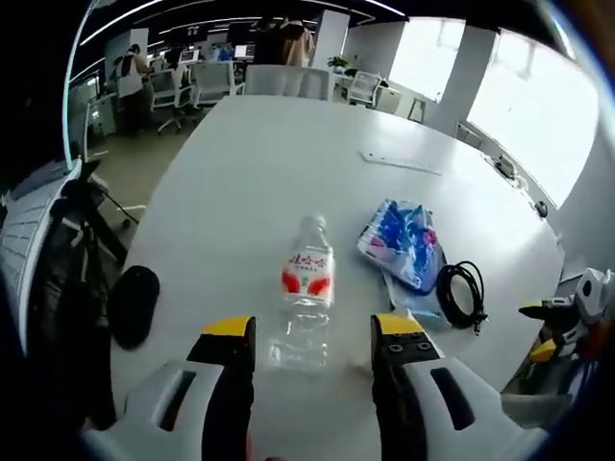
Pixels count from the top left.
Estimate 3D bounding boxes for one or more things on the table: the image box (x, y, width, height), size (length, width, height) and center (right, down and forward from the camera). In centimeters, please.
1. blue tissue pack: [357, 199, 89, 96]; [14.3, 13.7, 5.5]; [14.9, 1.7, 25.9] cm

